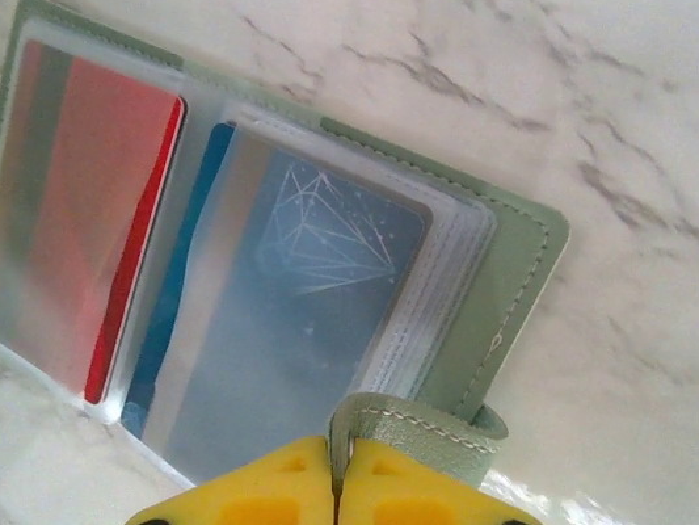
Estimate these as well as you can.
Operator: Of the spot at column 9, row 365 and the spot at column 119, row 282, which sits deeper in the scene? Tell me briefly.
Robot: The spot at column 9, row 365 is further away.
Operator: Compared to the spot at column 259, row 374, how much farther from the lens is the spot at column 36, row 411 (centimeters)? Roughly is fine. Tell me briefly.
Robot: My estimate is 5cm.
Operator: Is the spot at column 226, row 127 more distant from the camera than 5cm?
Robot: Yes.
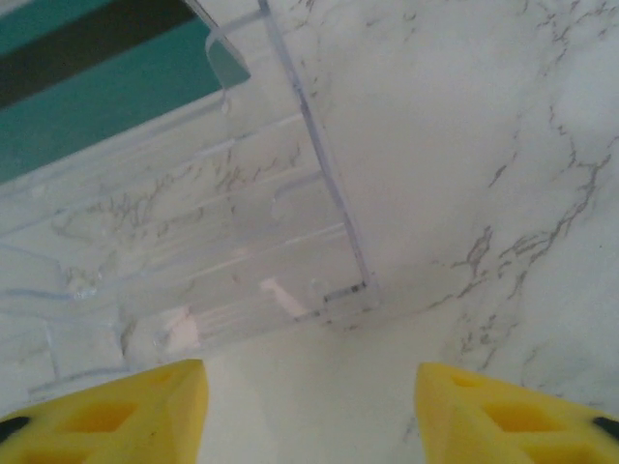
Operator: Of the spot at column 37, row 252 and the spot at column 91, row 411, which sits deeper in the scene? Tell me briefly.
Robot: The spot at column 37, row 252 is further away.
Operator: Is the spot at column 346, row 102 more distant from the camera than 20cm?
Robot: No.
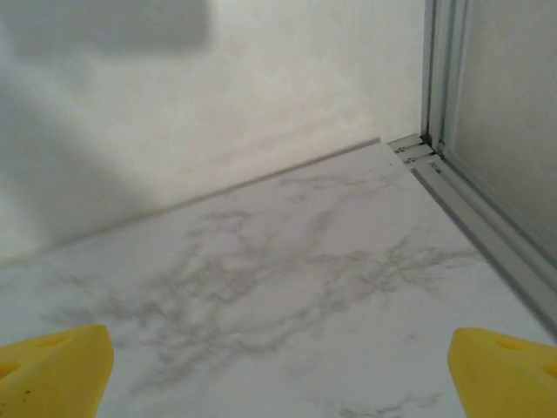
Operator: Of the spot at column 432, row 289 and the spot at column 352, row 151, which sits deeper in the scene? Tell me briefly.
Robot: The spot at column 352, row 151 is further away.
Operator: Is the spot at column 412, row 272 more distant from the camera than 20cm?
Robot: Yes.
